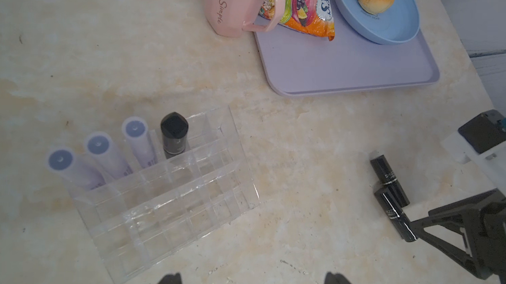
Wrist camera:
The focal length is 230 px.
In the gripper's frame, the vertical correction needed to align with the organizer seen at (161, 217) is 7.6 cm down.
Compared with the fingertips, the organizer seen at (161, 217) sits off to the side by 8.9 cm to the left.
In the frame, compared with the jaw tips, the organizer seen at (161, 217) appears higher.
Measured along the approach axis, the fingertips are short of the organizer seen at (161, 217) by 12.0 cm.
